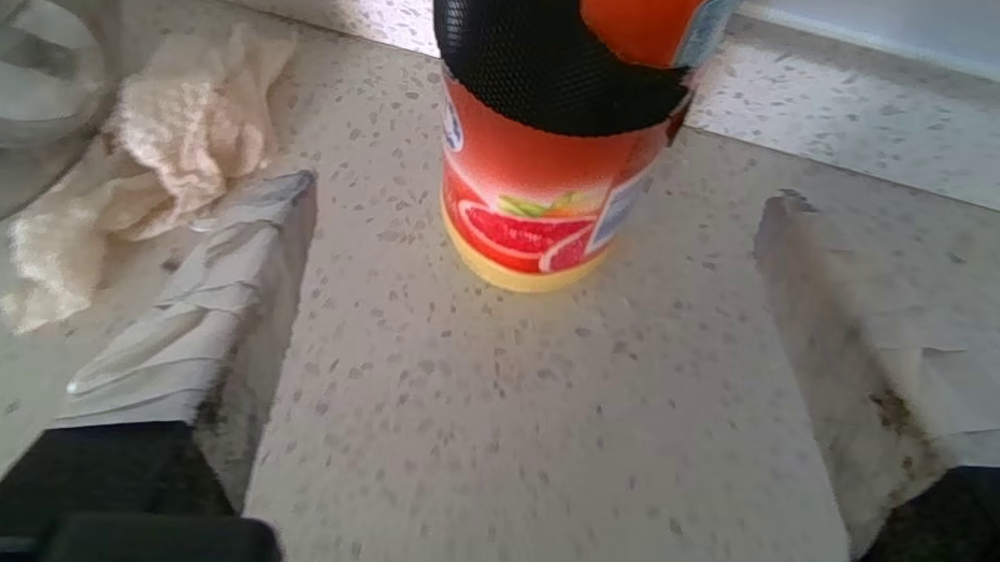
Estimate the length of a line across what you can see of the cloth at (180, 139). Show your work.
Physical size ≈ 12.6 cm
Endpoints: (10, 323), (274, 38)
Size in pixels = √((274 − 10)² + (323 − 38)²) = 388 px
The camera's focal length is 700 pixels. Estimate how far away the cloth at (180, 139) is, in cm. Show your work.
Distance from the camera = focal length × physical size / size in pixels = 700 × 12.6 / 388 = 22.7 cm
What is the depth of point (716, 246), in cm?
22.4
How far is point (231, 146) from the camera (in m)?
0.225
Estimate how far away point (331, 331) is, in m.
0.205
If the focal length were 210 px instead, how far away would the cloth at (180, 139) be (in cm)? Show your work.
Distance from the camera = focal length × physical size / size in pixels = 210 × 12.6 / 388 = 6.8 cm
